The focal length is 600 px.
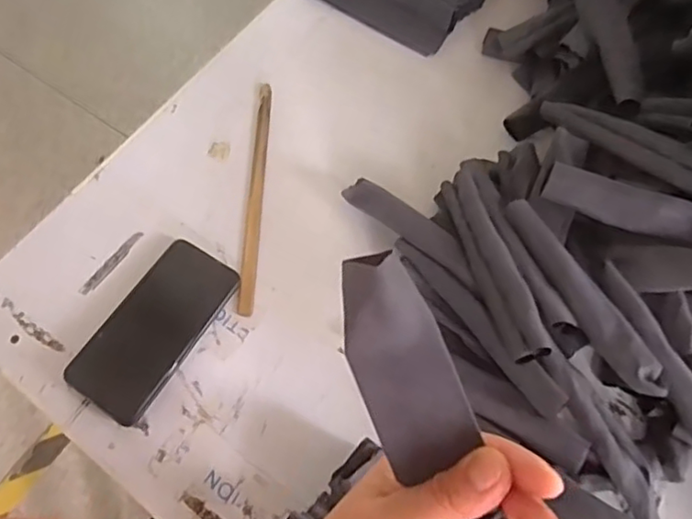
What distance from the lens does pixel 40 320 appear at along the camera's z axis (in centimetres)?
53.0

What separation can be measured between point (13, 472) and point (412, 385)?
1183 mm

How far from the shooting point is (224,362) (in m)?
0.537

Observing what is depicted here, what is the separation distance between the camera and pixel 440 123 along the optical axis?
2.204 ft

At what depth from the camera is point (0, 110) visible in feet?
5.107

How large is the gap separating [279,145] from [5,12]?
1.591 meters

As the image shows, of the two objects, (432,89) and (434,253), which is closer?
(434,253)

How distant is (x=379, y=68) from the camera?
699 mm

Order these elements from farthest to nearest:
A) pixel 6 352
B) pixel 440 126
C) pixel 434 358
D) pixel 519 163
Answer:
pixel 440 126 → pixel 519 163 → pixel 6 352 → pixel 434 358

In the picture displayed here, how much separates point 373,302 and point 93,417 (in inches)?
13.29

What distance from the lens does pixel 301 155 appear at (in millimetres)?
631

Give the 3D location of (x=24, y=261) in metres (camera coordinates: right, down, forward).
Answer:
(-0.316, 0.002, 0.550)

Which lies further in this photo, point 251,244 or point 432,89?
point 432,89

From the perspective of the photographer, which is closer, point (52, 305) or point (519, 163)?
point (52, 305)

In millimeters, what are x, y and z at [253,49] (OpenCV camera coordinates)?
(-111, -251, 685)

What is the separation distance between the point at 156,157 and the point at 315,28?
26.0 cm

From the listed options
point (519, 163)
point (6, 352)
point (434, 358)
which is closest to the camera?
point (434, 358)

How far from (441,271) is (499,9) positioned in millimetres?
392

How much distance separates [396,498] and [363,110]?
0.467m

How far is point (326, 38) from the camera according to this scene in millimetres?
710

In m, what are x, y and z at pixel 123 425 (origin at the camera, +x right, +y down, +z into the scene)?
(-0.190, 0.139, 0.499)

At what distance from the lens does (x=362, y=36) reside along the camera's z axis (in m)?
0.718

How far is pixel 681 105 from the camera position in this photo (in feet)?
1.824
